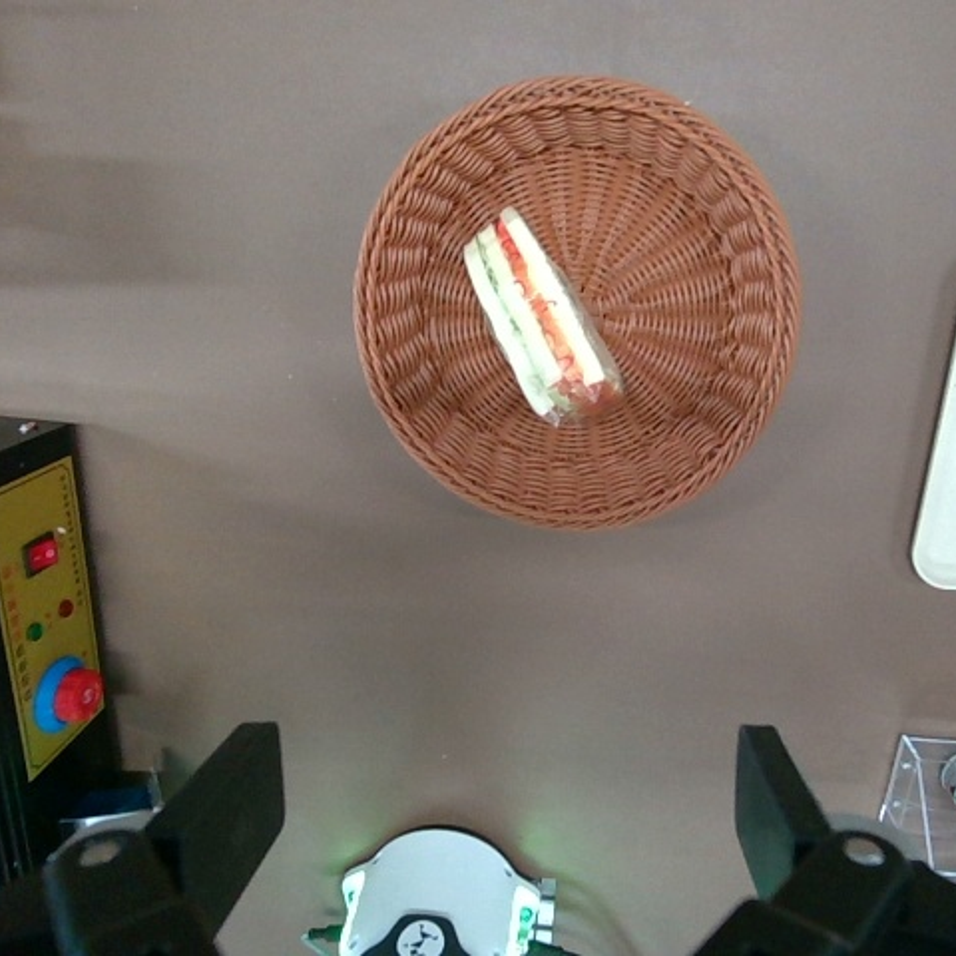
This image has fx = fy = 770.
The segment joining the sandwich at (538, 317) and the basket at (729, 399) has a length of 6.1in.
The real width of the basket at (729, 399) is roughly 11.4in.
Looking through the camera, the basket at (729, 399) is about 21.4in away.
